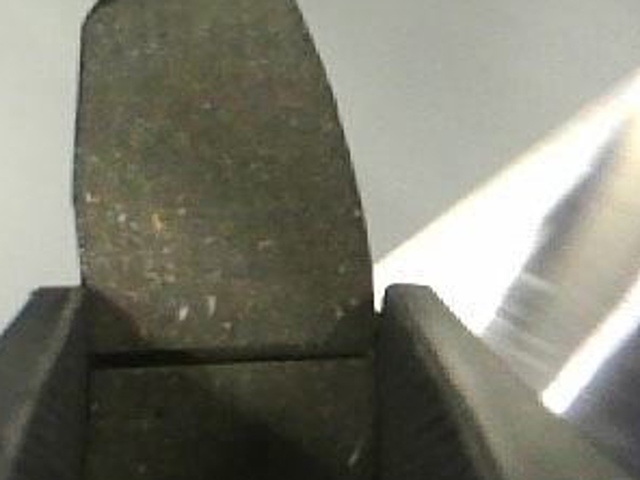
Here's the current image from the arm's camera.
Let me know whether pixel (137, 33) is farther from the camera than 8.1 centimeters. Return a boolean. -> true
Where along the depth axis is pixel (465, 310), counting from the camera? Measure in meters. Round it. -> approximately 0.45 meters
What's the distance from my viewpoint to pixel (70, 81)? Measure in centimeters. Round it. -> approximately 170 centimeters
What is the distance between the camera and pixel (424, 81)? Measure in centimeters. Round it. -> approximately 178 centimeters
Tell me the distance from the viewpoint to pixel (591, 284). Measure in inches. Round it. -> approximately 18 inches
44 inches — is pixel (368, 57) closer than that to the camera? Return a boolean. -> false
